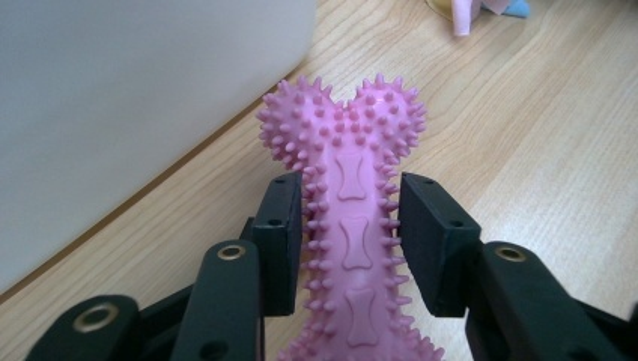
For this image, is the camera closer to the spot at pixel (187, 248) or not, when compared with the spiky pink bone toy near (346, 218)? No.
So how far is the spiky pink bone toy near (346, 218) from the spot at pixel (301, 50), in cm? 11.8
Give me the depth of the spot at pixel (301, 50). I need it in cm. 17.0
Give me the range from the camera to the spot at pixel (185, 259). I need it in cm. 14.6
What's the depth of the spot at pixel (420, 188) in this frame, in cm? 8.9
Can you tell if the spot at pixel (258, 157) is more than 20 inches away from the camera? No.
